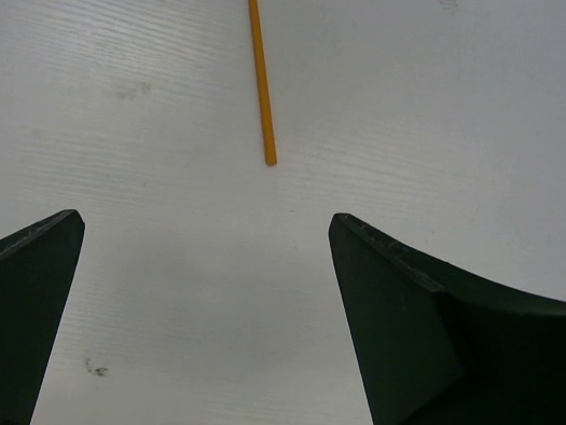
the long orange chopstick lateral position vs fingertips (cm; use signs: + is left): -3
forward reach from fingertips to the long orange chopstick (cm): 16
